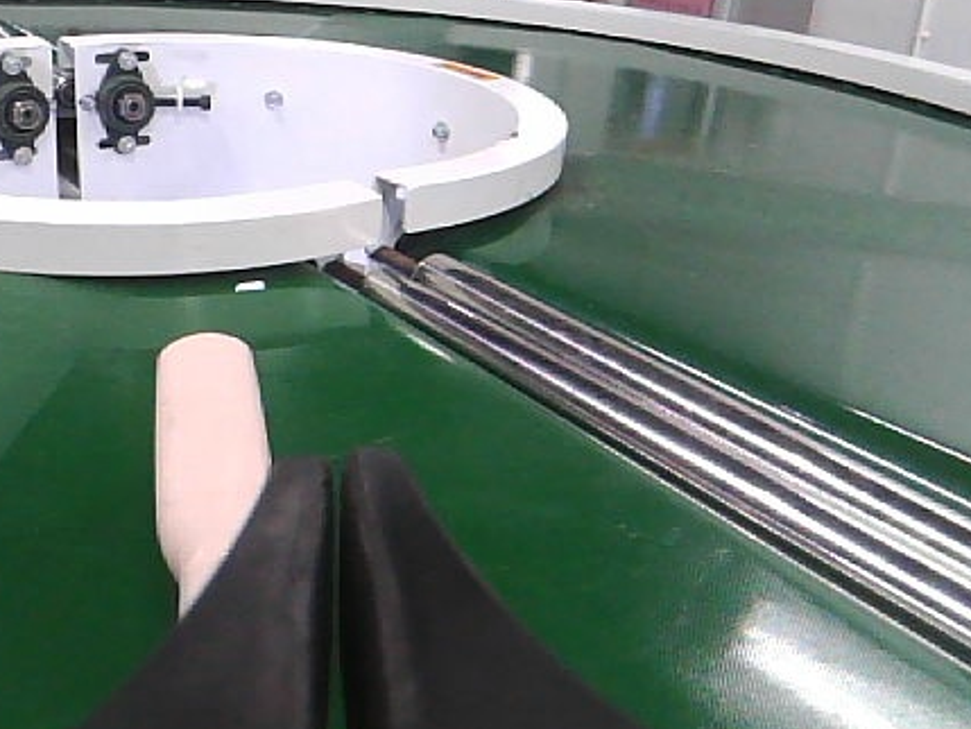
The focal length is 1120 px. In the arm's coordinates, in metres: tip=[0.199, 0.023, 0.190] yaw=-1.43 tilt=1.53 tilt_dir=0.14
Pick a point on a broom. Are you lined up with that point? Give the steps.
Broom: at (211, 431)
Going straight down, the gripper lands at: (334, 534)
Error right in the picture ~ -0.031 m
Error up in the picture ~ 0.225 m
Picture right, in the arm's axes = (cos(yaw), sin(yaw)) = (cos(-1.43), sin(-1.43)) = (0.140, -0.990)
Picture up, in the arm's axes = (-sin(yaw), cos(yaw)) = (0.990, 0.140)
Move = error right * picture right + error up * picture up = -0.031 * (0.140, -0.990) + 0.225 * (0.990, 0.140) = (0.218, 0.062) m
New position = tip + move = (0.199, 0.023) + (0.218, 0.062) = (0.417, 0.085) m
Length of the move = sqrt(0.218**2 + 0.062**2) = 0.227 m
Lined up (within 0.02 m)? 0.227 >= 0.02, so no
